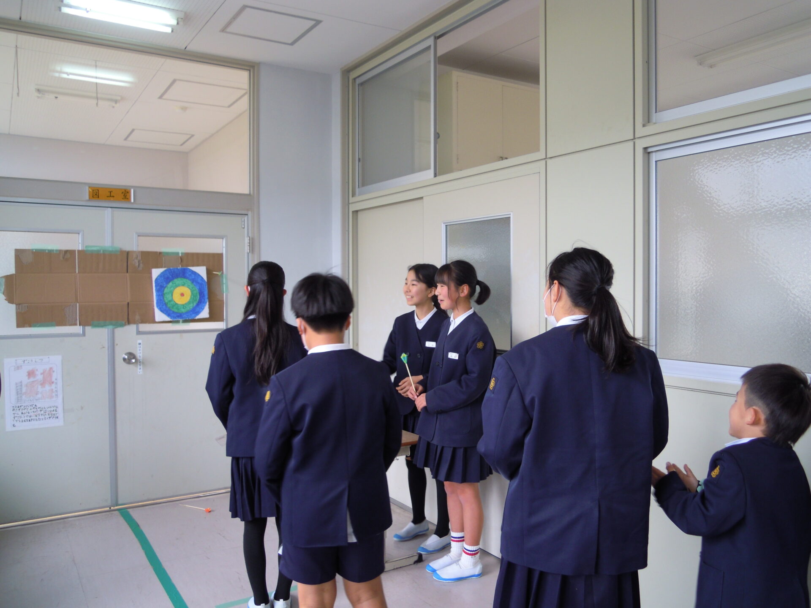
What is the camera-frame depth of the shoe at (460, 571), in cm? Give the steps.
Opposite edges: (433, 574), (482, 565)
Actual span across the line of sight: about 23.9 cm
Span in the image = sqrt((482 - 433)^2 + (574 - 565)^2) = 50 px
Focal length: about 660 px
Depth = focal length * actual span / span in the image = 660 * 23.9 / 50 = 315.5 cm
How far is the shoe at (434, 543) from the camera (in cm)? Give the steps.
Opposite edges: (421, 553), (448, 535)
Actual span across the line of sight: about 17.3 cm
Span in the image = sqrt((448 - 421)^2 + (553 - 535)^2) = 32 px
Depth = focal length * actual span / span in the image = 660 * 17.3 / 32 = 356.8 cm
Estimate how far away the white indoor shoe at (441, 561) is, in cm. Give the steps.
Opposite edges: (426, 569), (461, 553)
Actual span across the line of sight: about 19.0 cm
Span in the image = sqrt((461 - 426)^2 + (569 - 553)^2) = 38 px
Depth = focal length * actual span / span in the image = 660 * 19.0 / 38 = 330.0 cm
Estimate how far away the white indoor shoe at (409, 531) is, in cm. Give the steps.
Opposite edges: (393, 537), (428, 523)
Actual span across the line of sight: about 21.3 cm
Span in the image = sqrt((428 - 393)^2 + (537 - 523)^2) = 38 px
Depth = focal length * actual span / span in the image = 660 * 21.3 / 38 = 369.9 cm
